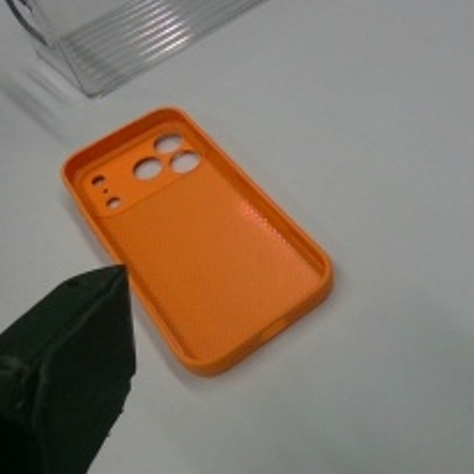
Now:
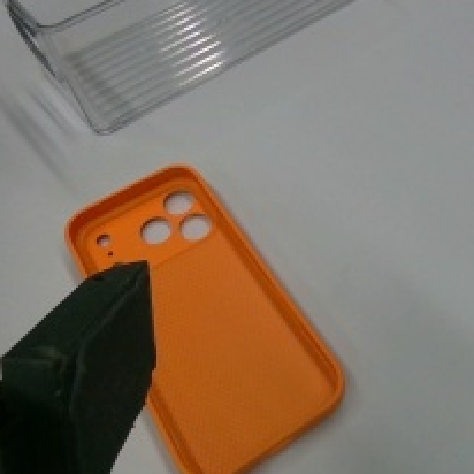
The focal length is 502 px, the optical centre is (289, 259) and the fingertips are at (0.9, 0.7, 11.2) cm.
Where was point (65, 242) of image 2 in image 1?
[63, 184]
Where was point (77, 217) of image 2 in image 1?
[71, 160]
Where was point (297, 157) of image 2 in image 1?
[279, 96]
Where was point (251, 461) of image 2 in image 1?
[244, 343]
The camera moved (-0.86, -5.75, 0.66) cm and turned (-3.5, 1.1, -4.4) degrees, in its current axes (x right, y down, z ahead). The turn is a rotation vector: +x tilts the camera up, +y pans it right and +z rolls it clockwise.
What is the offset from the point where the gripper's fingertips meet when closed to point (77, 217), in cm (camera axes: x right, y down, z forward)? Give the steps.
Same point in image 1: (71, 160)
Lens distortion: small
With the camera's turn undone = (71, 160) rotated by (3.5, -1.1, 4.4) degrees = (66, 109)
Parallax in y = 109 - 217 = -108 px
Pixels from centre = 109 - 259 = -150 px
Depth = (focal length · move down - pixels from centre · move ahead) / parallax = (502 · (-5.75) - (-150) · 0.66) / (-108) = (-2886.5 - (-99)) / (-108) = -2787.5 / (-108) = 25.8 cm
Right of the camera = (x - centre x) · depth / focal length = (77 - 289) · 25.8 / 502 = -10.9 cm
Down from the camera = (y - centre y) · depth / focal length = (217 - 259) · 25.8 / 502 = -2.2 cm
Offset = (right, down, depth) - fingertips = (-10.9, -2.2, 25.8) - (0.9, 0.7, 11.2) = (-11.8, -2.9, 14.6) cm
Is that point where the fingertips would close? no
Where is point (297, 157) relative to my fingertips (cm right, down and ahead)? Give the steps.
Same point in image 1: (279, 96)
Lens distortion: small
With the camera's turn undone = (279, 96) rotated by (3.5, -1.1, 4.4) degrees = (283, 61)
Parallax in y = 61 - 157 = -96 px
Pixels from centre = 61 - 259 = -198 px
Depth = (focal length · move down - pixels from centre · move ahead) / parallax = (502 · (-5.75) - (-198) · 0.66) / (-96) = (-2886.5 - (-130.68)) / (-96) = -2755.82 / (-96) = 28.7 cm
Right of the camera = (x - centre x) · depth / focal length = (297 - 289) · 28.7 / 502 = 0.5 cm
Down from the camera = (y - centre y) · depth / focal length = (157 - 259) · 28.7 / 502 = -5.8 cm
Offset = (right, down, depth) - fingertips = (0.5, -5.8, 28.7) - (0.9, 0.7, 11.2) = (-0.4, -6.5, 17.5) cm
Is that point where the fingertips would close? no
